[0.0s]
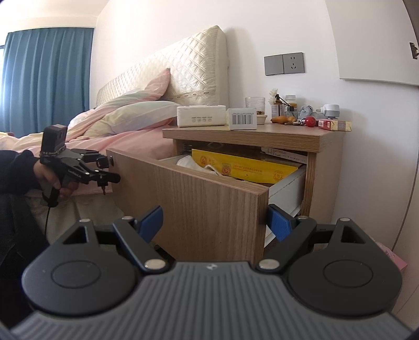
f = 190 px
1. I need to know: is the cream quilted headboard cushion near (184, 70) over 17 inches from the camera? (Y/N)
Y
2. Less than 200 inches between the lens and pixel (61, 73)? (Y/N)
Y
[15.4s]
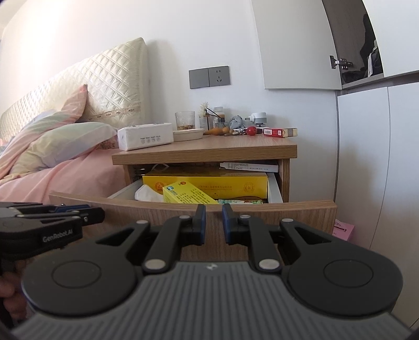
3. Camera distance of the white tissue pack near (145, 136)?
19 inches
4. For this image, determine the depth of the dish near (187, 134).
23 inches
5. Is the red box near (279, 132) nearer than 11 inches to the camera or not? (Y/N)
N
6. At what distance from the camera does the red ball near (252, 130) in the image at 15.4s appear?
22 inches
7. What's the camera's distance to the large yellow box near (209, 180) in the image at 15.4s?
16 inches
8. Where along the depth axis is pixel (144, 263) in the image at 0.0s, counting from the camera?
2 inches
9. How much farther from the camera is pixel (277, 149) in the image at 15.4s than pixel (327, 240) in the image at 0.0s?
10 inches
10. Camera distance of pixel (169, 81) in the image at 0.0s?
37 inches
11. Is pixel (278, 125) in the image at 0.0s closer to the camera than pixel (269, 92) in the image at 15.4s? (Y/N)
Y
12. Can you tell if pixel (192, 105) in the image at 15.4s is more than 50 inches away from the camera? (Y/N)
N
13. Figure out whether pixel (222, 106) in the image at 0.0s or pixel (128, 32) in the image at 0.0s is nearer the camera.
Pixel (222, 106) in the image at 0.0s
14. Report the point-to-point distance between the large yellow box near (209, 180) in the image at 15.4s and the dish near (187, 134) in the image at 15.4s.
9 inches
